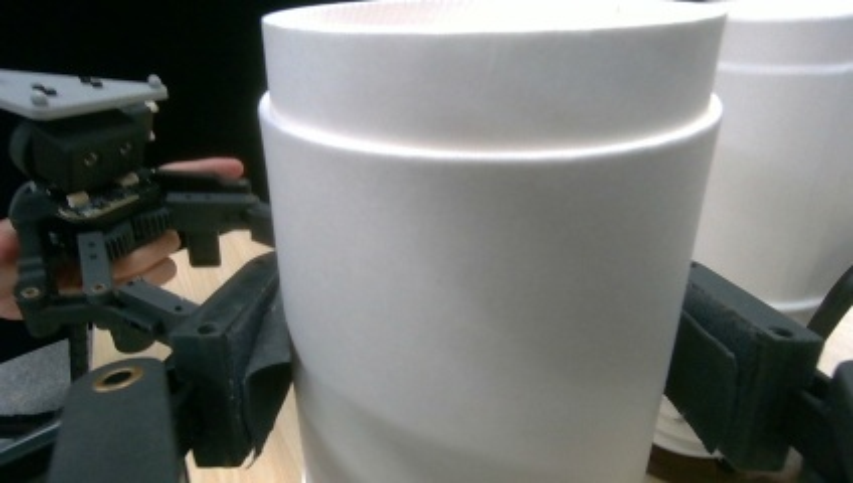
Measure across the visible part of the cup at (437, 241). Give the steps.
True span ≈ 5.6 cm
Opposite edges: (276, 241), (693, 241)
Span in the image = 693 - 276 = 417 px
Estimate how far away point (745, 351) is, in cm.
6.6
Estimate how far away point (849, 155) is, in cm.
13.4
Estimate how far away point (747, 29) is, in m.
0.129
